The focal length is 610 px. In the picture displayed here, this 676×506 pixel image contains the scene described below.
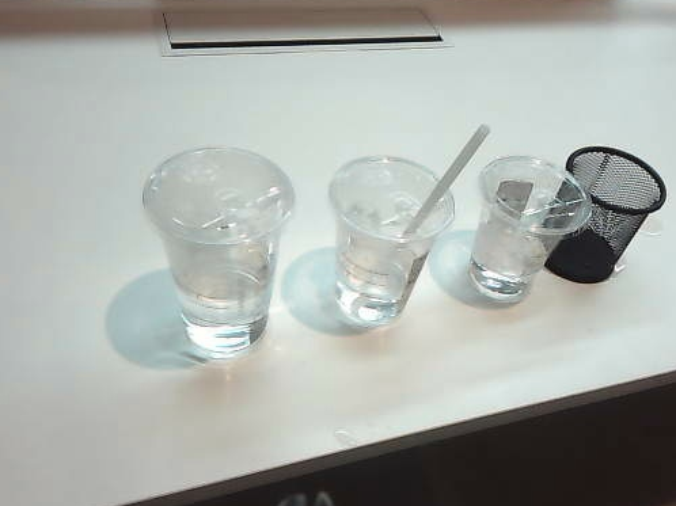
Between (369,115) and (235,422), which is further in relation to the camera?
(369,115)

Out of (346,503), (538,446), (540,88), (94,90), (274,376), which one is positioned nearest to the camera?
(274,376)

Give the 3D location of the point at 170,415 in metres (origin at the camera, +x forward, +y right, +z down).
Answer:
(0.455, -0.123, 0.120)

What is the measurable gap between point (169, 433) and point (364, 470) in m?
0.76

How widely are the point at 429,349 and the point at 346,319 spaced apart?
2.99 inches

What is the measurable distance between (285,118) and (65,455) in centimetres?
43.4

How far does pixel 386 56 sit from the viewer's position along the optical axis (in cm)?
84.7

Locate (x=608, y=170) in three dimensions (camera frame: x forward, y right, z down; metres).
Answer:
(0.575, 0.256, -0.078)

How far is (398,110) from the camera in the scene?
761 millimetres

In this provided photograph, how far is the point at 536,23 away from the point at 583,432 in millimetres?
798

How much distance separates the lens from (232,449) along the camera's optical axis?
442 millimetres

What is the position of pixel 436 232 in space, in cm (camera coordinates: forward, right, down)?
(44.8, 7.2, -1.5)

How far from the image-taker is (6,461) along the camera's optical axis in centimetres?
42.0

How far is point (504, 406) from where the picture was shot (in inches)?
19.27

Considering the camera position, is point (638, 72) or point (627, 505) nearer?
point (638, 72)

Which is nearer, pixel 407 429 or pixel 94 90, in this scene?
pixel 407 429

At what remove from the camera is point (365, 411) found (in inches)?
18.63

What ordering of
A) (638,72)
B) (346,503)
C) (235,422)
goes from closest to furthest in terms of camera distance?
(235,422) → (638,72) → (346,503)

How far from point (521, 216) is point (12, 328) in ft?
1.35

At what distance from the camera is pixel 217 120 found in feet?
2.32

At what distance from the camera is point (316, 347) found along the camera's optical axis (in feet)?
1.67

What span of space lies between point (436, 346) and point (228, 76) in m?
0.44

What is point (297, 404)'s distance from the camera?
472 mm
